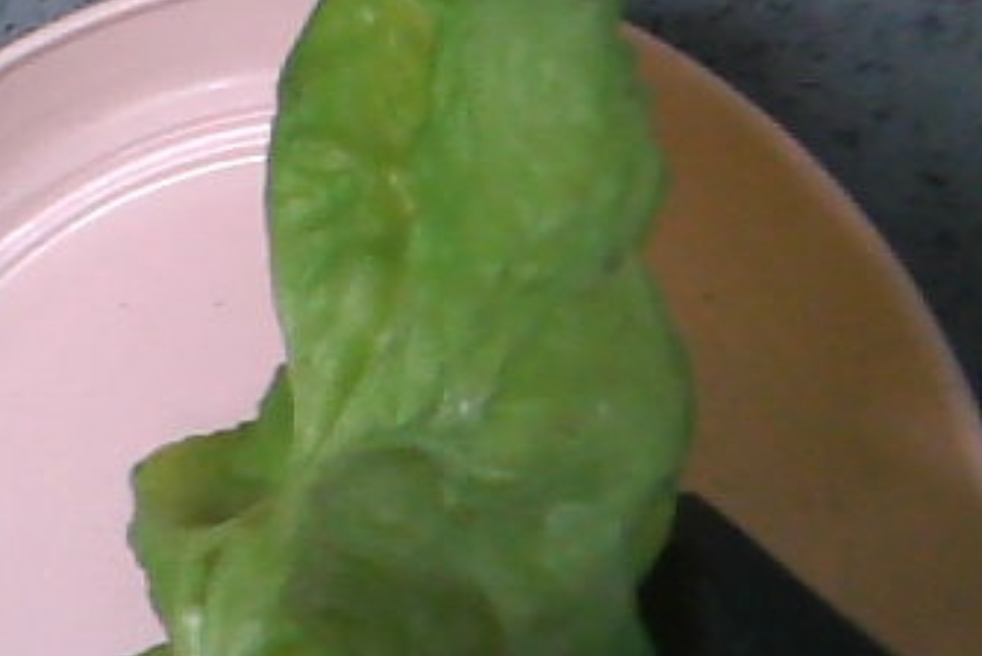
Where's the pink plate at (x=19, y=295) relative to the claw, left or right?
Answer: left
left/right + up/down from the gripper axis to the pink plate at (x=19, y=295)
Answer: left by 1.8 in; down by 1.0 in
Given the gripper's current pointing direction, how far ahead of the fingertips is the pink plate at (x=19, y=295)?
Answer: 4.7 in
